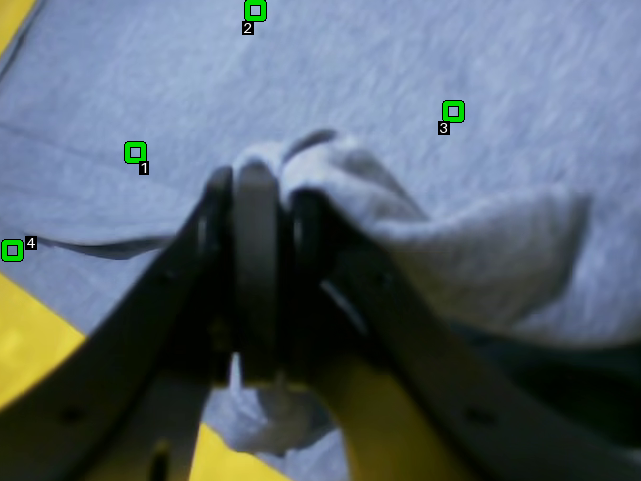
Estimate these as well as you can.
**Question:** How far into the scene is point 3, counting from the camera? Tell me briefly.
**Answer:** 25.4 cm, roughly.

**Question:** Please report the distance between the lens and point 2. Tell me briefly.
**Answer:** About 34.4 cm from the camera.

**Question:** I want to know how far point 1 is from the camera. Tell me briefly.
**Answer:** About 34.8 cm from the camera.

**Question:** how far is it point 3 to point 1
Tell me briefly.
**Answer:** roughly 21.2 cm

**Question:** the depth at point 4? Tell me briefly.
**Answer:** Roughly 37.5 cm from the viewpoint.

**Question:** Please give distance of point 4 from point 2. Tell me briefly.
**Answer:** approx 25.2 cm

